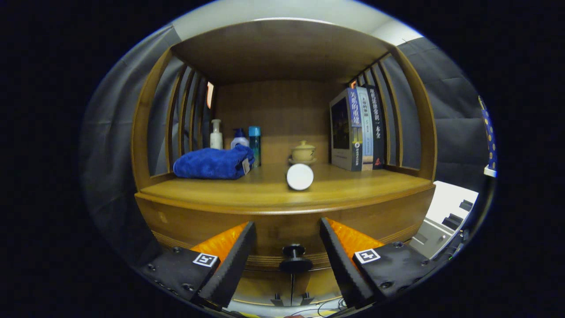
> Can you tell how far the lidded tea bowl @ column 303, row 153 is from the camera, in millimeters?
441 mm
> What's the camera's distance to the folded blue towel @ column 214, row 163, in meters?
0.277 m
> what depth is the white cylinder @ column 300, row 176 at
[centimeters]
21.0 cm
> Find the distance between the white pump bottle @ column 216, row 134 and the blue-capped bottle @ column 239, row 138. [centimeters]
9.5 cm
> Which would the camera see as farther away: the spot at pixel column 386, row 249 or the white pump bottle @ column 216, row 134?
The white pump bottle @ column 216, row 134
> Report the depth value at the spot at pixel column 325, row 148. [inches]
21.5 in
